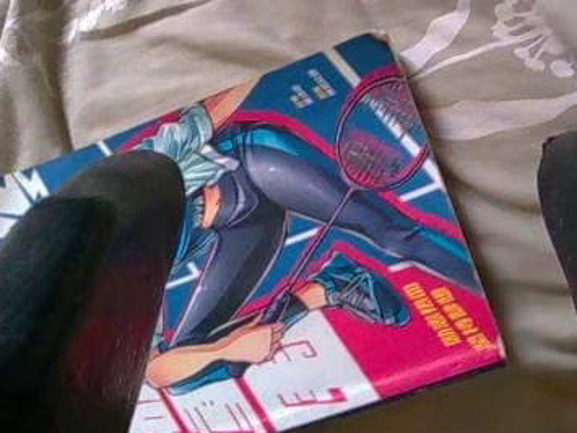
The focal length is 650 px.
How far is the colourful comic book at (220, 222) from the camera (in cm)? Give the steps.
Physical size: about 14.5 cm
Edge pixels: (179, 111), (295, 426)
Apparent size = sqrt((295 - 179)^2 + (426 - 111)^2) = 336 px
Depth = focal length * physical size / apparent size = 650 * 14.5 / 336 = 28.1 cm
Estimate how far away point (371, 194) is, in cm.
27.6
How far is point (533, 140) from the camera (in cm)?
27.4
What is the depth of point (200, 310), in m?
0.279
